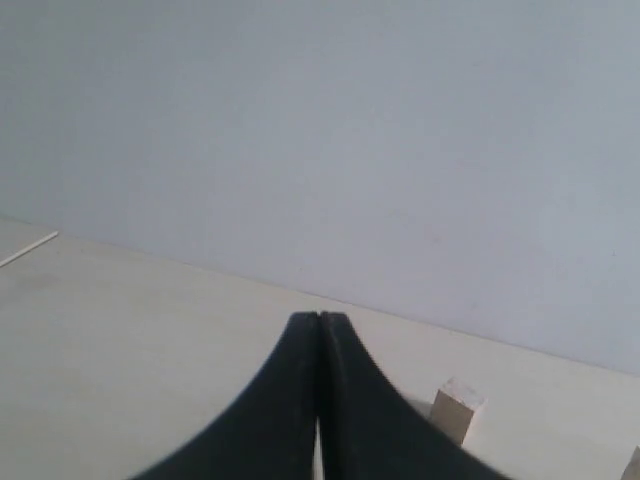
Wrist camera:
**Is the small pale wooden cube @ 458,402 located at the right of the gripper, in this picture? True or false?**
true

**how far do I still have to push forward to be even with the small pale wooden cube @ 458,402**
11.2 in

